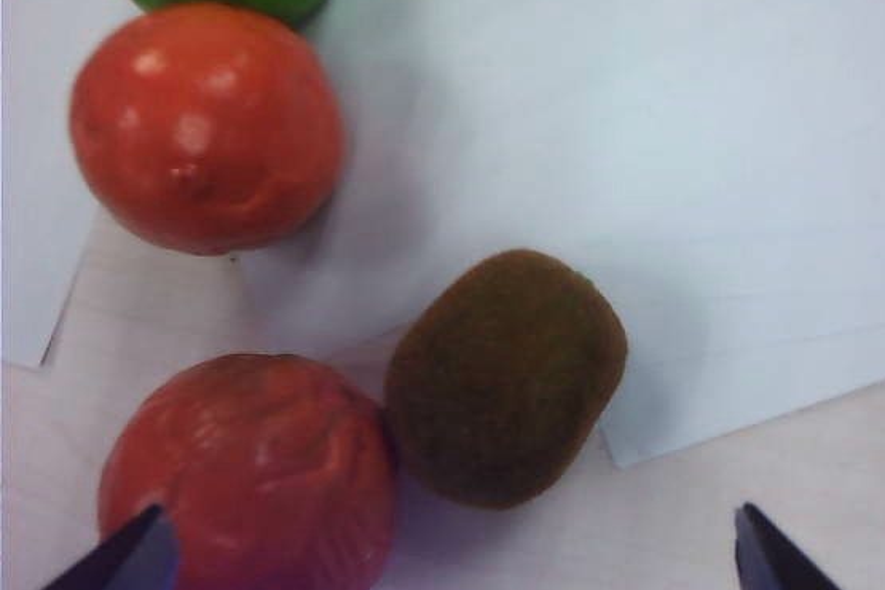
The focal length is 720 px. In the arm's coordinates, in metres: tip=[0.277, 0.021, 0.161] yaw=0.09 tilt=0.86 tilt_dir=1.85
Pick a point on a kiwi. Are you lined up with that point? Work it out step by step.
Kiwi: pixel (506, 377)
Going straight down, the gripper lands at: (587, 475)
Gap right in the picture ≈ -0.014 m
Gap up in the picture ≈ 0.025 m
Picture right, in the arm's axes = (cos(yaw), sin(yaw)) = (cos(0.09), sin(0.09)) = (0.996, 0.090)
Picture up, in the arm's axes = (-sin(yaw), cos(yaw)) = (-0.090, 0.996)
Move = gap right * picture right + gap up * picture up = -0.014 * (0.996, 0.090) + 0.025 * (-0.090, 0.996) = (-0.016, 0.024) m
Target = tip + move = (0.277, 0.021) + (-0.016, 0.024) = (0.261, 0.045) m
Length of the move = sqrt((-0.016)^2 + 0.024^2) = 0.029 m
Lined up (within 0.02 m)? 0.029 >= 0.02, so no
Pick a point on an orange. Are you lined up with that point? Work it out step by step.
Orange: pixel (247, 479)
Going straight down, the gripper lands at: (587, 475)
Gap right in the picture ≈ -0.069 m
Gap up in the picture ≈ 0.000 m
Picture right, in the arm's axes = (cos(yaw), sin(yaw)) = (cos(0.09), sin(0.09)) = (0.996, 0.090)
Picture up, in the arm's axes = (-sin(yaw), cos(yaw)) = (-0.090, 0.996)
Move = gap right * picture right + gap up * picture up = -0.069 * (0.996, 0.090) + 0.000 * (-0.090, 0.996) = (-0.069, -0.006) m
Target = tip + move = (0.277, 0.021) + (-0.069, -0.006) = (0.208, 0.015) m
Length of the move = sqrt((-0.069)^2 + (-0.006)^2) = 0.069 m
Lined up (within 0.02 m)? 0.069 >= 0.02, so no
